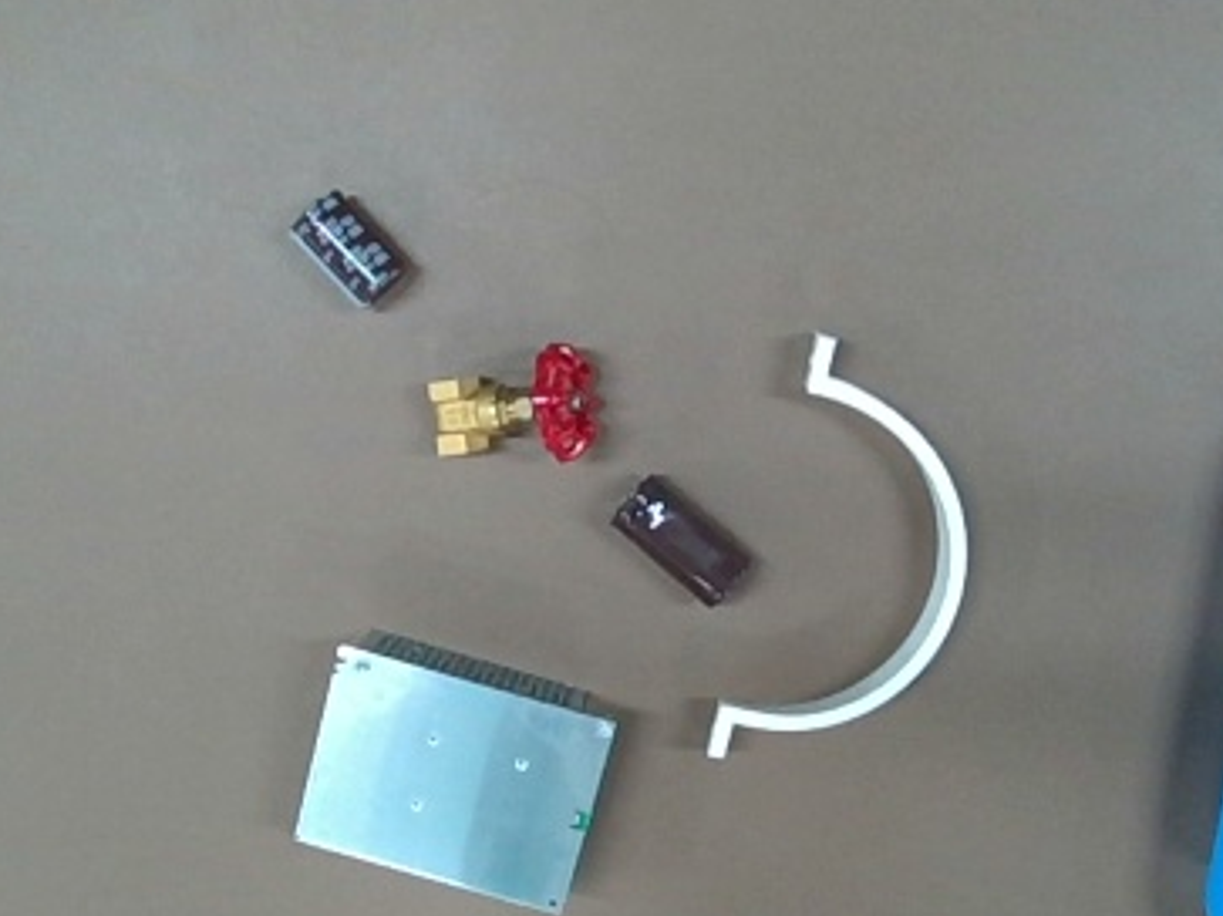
1. Teleop here, how wide is the grey metal box so I can set the jaws (mm)?
Approx. 129 millimeters.
